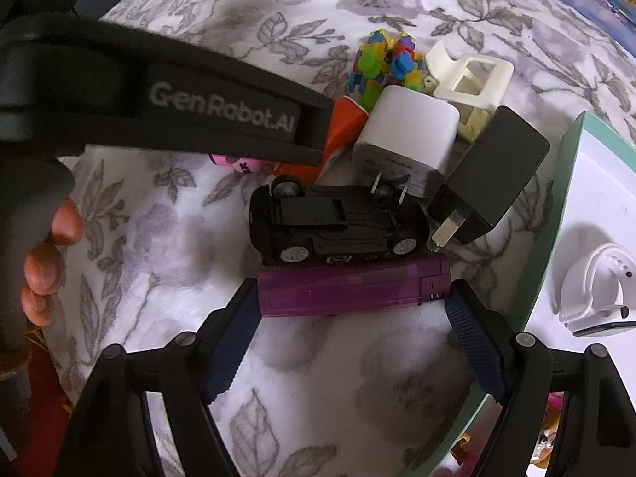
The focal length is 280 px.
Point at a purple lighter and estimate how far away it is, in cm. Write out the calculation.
Position in the image: (352, 293)
Endpoints: (352, 263), (356, 312)
Size in pixels = √((356 - 352)² + (312 - 263)²) = 49 px
Actual size ≈ 2.0 cm
Distance from the camera = focal length × actual size / size in pixels = 280 × 2.0 / 49 = 11.4 cm
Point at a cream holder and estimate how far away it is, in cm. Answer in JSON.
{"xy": [471, 78], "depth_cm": 13.4}
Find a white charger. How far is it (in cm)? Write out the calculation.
Position in the image: (407, 138)
Endpoints: (364, 126), (449, 155)
Size in pixels = √((449 - 364)² + (155 - 126)²) = 90 px
Actual size ≈ 3.8 cm
Distance from the camera = focal length × actual size / size in pixels = 280 × 3.8 / 90 = 11.8 cm
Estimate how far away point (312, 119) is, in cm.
7.8
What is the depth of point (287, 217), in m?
0.10
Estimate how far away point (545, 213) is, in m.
0.13
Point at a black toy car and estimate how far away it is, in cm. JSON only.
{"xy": [338, 226], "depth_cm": 10.8}
